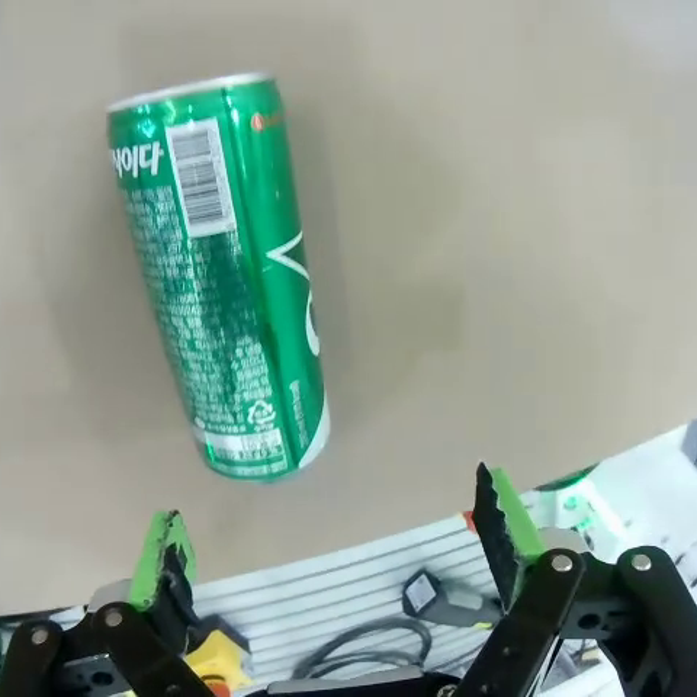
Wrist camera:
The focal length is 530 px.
Would a 30 mm slot accommodate the green can at (224, 278) widthwise? True or false?
=> False
i need the depth for the green can at (224, 278)
=> About 143 mm
